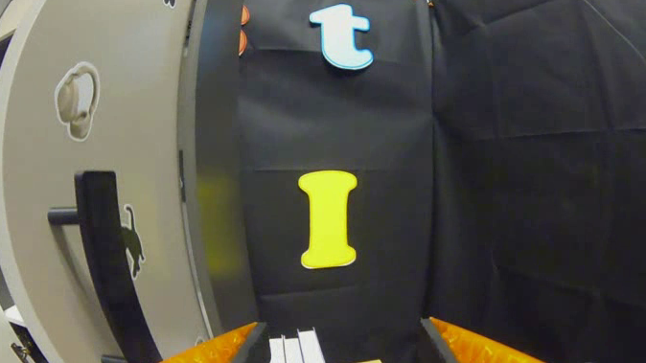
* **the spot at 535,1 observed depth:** 458 millimeters
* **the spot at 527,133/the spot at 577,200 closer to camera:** the spot at 577,200
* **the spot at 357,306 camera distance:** 835 millimeters
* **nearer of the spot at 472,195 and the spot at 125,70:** the spot at 125,70
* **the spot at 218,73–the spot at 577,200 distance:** 686 millimeters
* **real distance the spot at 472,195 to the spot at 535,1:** 606 millimeters
